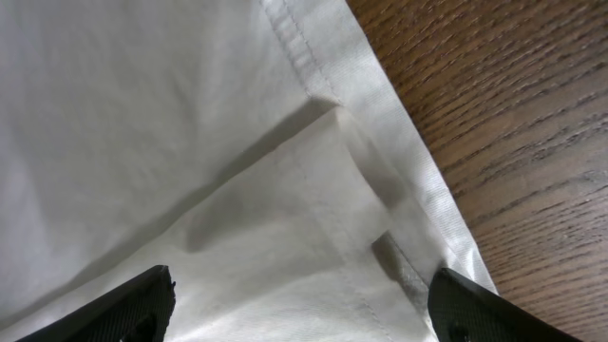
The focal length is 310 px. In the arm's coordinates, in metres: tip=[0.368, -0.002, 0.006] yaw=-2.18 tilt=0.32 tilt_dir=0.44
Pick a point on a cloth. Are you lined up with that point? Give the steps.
Cloth: pixel (186, 162)
Spot straight below the gripper: (310, 262)
Gap right in the image ≈ -0.048 m
Gap up in the image ≈ 0.031 m
Image right, in the arm's axes = (cos(yaw), sin(yaw)) = (cos(-2.18), sin(-2.18)) = (-0.572, -0.820)
Image up, in the arm's axes = (-sin(yaw), cos(yaw)) = (0.820, -0.572)
Move = gap right · image right + gap up · image up = -0.048 · (-0.572, -0.820) + 0.031 · (0.820, -0.572) = (0.053, 0.022) m
New position = tip + move = (0.368, -0.002) + (0.053, 0.022) = (0.421, 0.020) m
Length of the move = √(0.053² + 0.022²) = 0.057 m
Lined up (within 0.02 m)? 0.057 ≥ 0.02, so no
